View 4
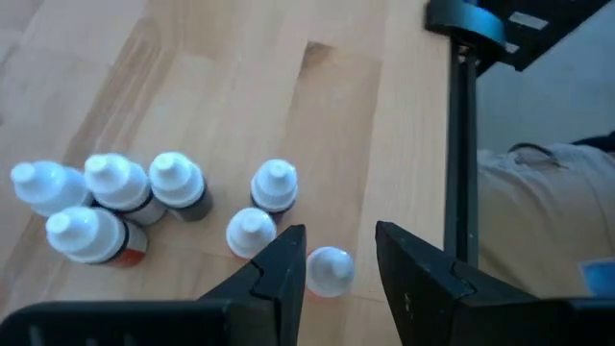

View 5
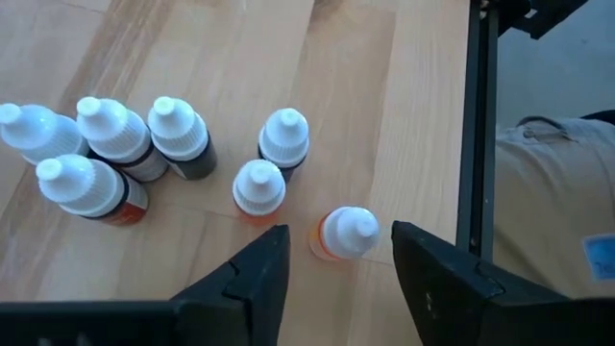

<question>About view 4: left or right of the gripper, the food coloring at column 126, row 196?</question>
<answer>left</answer>
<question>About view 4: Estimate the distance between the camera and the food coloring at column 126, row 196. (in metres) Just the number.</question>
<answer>0.106</answer>
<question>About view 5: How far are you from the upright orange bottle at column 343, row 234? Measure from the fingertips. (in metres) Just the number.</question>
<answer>0.018</answer>
